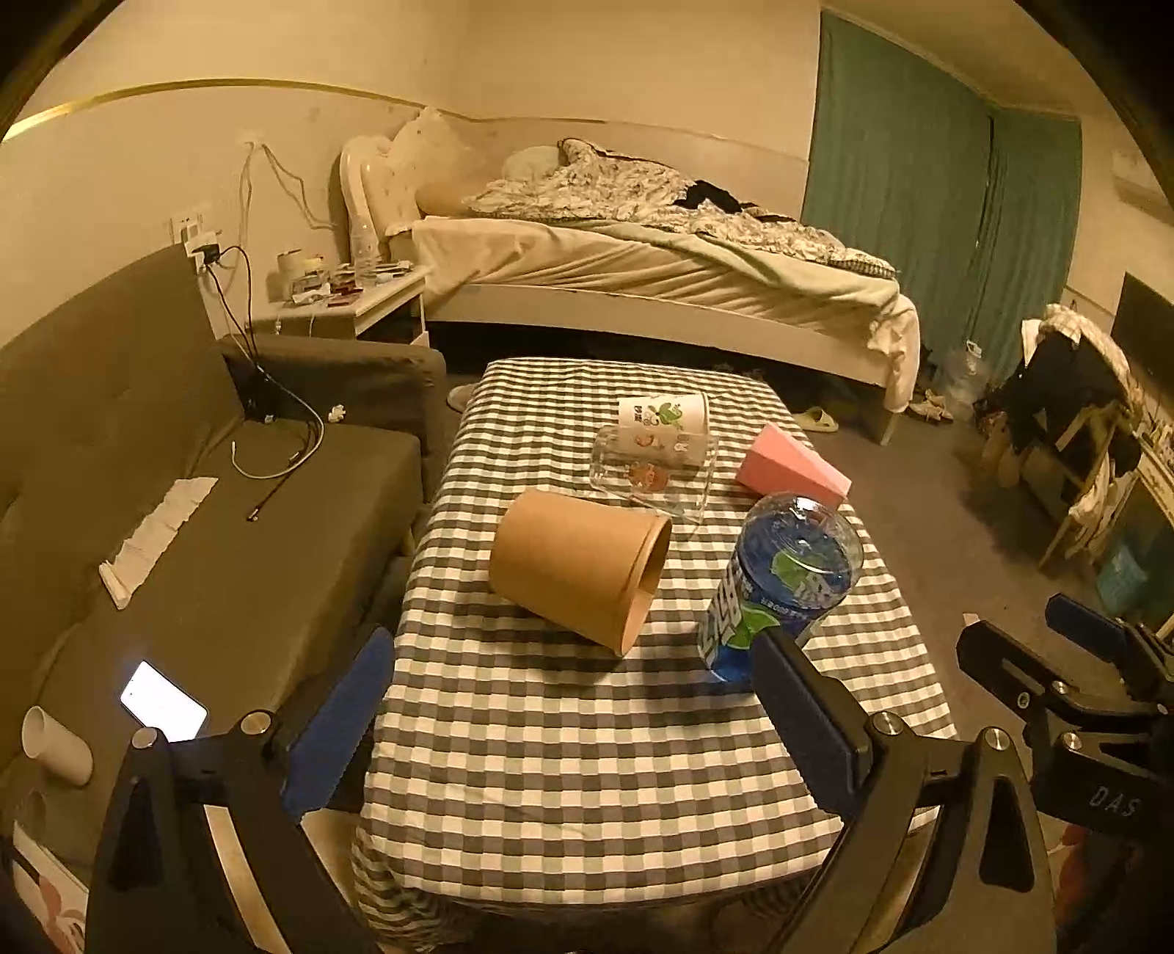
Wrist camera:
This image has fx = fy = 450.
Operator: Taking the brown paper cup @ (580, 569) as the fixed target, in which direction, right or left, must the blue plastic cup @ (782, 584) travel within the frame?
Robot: left
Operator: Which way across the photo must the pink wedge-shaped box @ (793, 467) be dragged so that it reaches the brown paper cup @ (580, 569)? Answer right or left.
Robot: left
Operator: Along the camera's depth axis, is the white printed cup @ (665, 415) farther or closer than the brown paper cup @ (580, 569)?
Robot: farther
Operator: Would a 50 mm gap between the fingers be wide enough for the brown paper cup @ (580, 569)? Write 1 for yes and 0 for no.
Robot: 0
